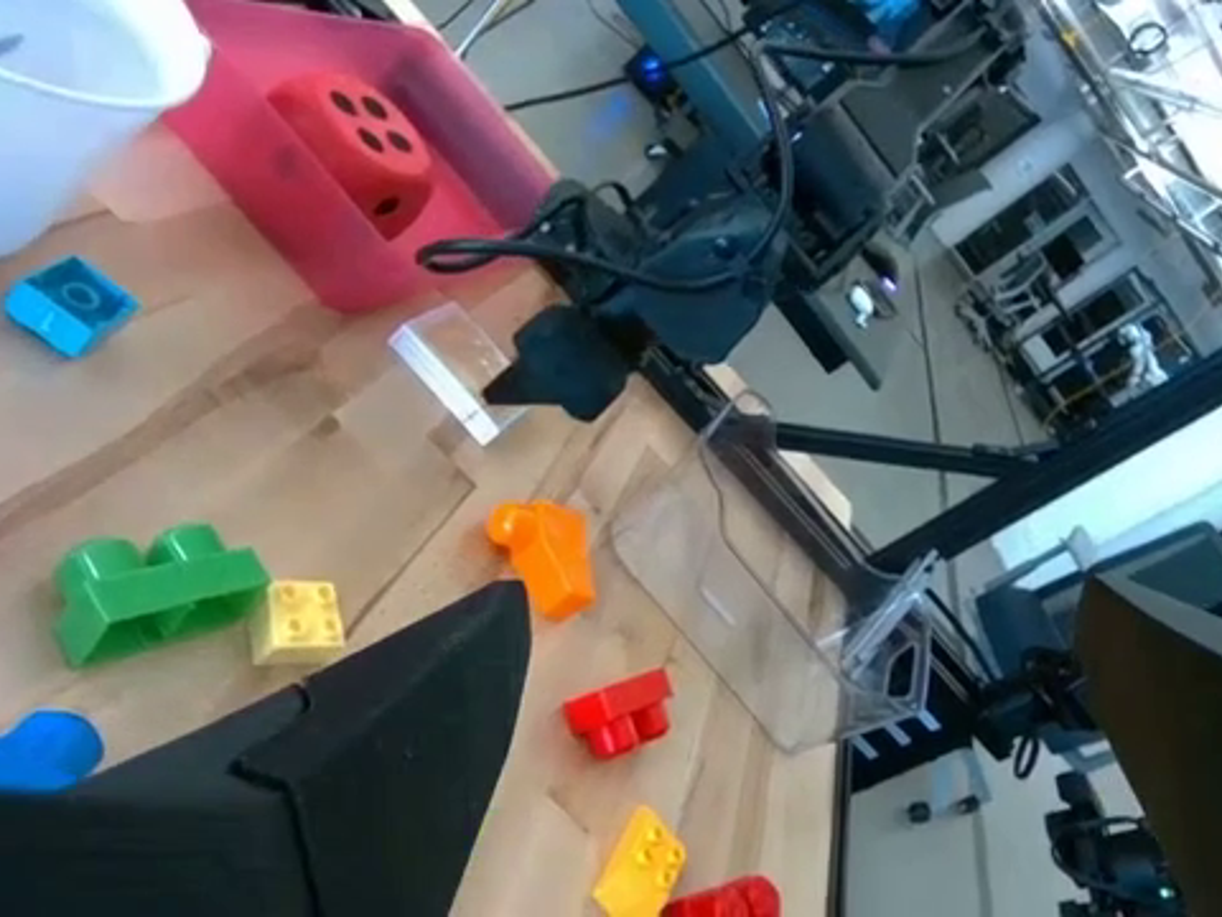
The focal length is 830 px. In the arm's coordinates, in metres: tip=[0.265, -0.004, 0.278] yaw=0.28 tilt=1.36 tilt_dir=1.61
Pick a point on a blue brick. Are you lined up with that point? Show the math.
Blue brick: pixel (70, 304)
Where the gripper would land if lowered straight down: below the picture
Error right in the picture: about -0.141 m
Error up in the picture: about 0.242 m
Picture right, in the arm's axes = (cos(yaw), sin(yaw)) = (cos(0.28), sin(0.28)) = (0.961, 0.276)
Picture up, in the arm's axes = (-sin(yaw), cos(yaw)) = (-0.276, 0.961)
Move = error right * picture right + error up * picture up = -0.141 * (0.961, 0.276) + 0.242 * (-0.276, 0.961) = (-0.202, 0.194) m
Target = tip + move = (0.265, -0.004) + (-0.202, 0.194) = (0.063, 0.190) m
Length of the move = sqrt((-0.202)^2 + 0.194^2) = 0.280 m
Lined up (within 0.02 m)? 0.280 >= 0.02, so no
